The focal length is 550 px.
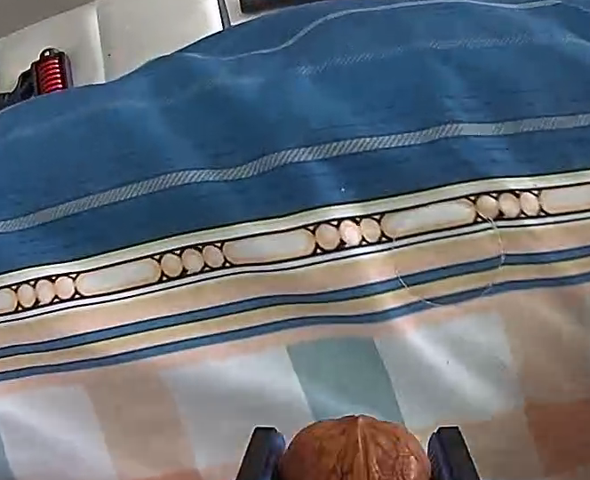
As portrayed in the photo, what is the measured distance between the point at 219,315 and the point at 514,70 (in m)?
0.130

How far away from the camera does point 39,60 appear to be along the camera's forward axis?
51.8 cm

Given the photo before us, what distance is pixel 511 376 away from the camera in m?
0.166

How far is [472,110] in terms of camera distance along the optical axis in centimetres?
17.1

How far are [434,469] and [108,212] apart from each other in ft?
0.435

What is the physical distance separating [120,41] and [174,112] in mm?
419

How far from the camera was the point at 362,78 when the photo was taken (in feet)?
0.577

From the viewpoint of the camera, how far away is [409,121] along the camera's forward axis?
0.172 meters

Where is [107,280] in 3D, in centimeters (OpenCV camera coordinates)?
(-6.3, 1.2, 17.6)

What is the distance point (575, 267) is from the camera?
0.164 metres

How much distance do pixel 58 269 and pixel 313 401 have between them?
9.8 centimetres

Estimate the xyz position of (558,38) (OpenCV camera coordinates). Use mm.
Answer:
(93, -76, 172)

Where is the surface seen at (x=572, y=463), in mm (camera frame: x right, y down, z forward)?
(97, 78, 162)

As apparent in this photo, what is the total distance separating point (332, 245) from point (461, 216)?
1.67 inches

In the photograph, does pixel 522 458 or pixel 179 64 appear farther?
pixel 179 64

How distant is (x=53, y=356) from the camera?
0.572ft

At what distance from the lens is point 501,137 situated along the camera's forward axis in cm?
16.9

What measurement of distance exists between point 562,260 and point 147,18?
511mm

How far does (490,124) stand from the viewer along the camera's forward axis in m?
0.170
